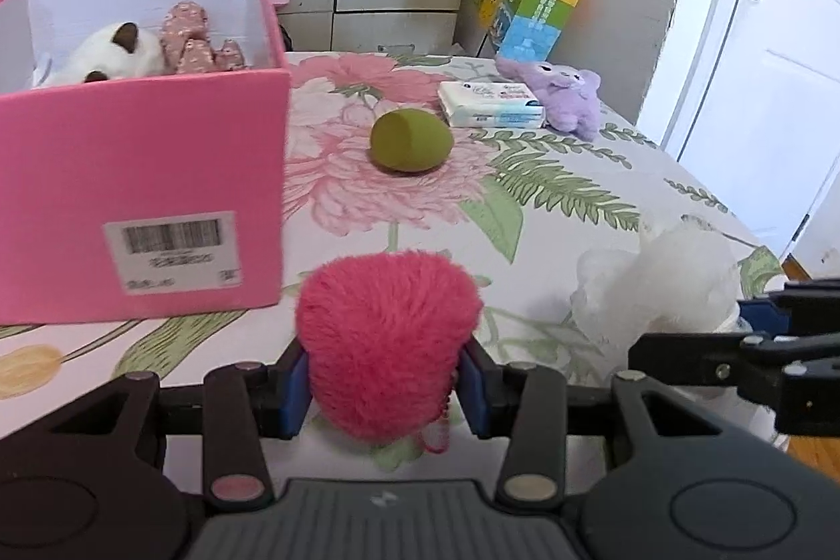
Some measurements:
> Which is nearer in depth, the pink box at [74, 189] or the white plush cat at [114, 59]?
the pink box
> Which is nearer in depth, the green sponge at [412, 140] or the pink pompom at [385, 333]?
the pink pompom
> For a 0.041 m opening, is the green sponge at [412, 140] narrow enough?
no
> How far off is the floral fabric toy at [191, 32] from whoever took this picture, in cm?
Depth: 30.4 cm.
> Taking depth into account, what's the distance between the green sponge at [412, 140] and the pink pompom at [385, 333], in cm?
~19.1 cm
